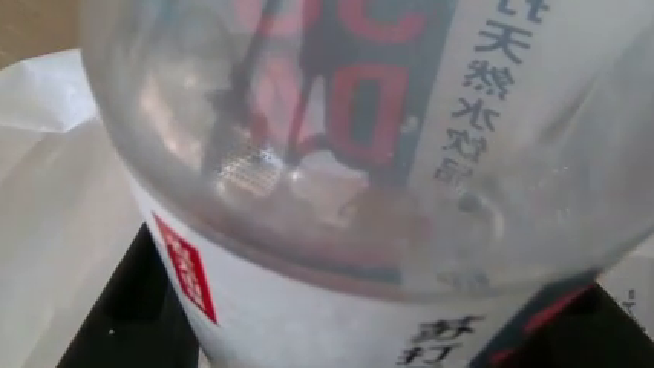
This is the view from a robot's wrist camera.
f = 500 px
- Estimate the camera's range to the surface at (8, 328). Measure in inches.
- Depth: 6 in.
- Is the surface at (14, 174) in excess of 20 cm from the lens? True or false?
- False
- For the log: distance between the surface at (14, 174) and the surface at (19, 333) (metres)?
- 0.06 m or so.
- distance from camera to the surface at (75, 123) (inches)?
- Looks like 6 in.
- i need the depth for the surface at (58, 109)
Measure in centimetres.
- The depth is 15 cm.
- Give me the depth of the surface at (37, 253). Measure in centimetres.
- 16 cm.
